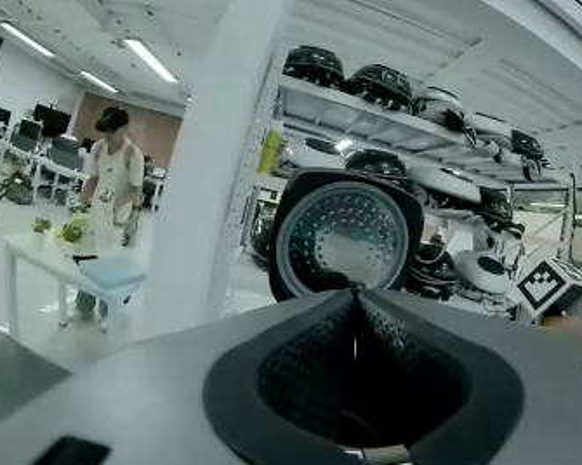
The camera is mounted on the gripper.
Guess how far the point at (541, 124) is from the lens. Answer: 220.8 cm
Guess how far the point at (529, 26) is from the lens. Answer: 81.6 cm
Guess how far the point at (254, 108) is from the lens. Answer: 97.2 cm
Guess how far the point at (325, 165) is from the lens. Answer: 107.9 cm
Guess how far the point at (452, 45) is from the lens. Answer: 155.0 cm
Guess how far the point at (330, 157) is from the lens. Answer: 109.6 cm
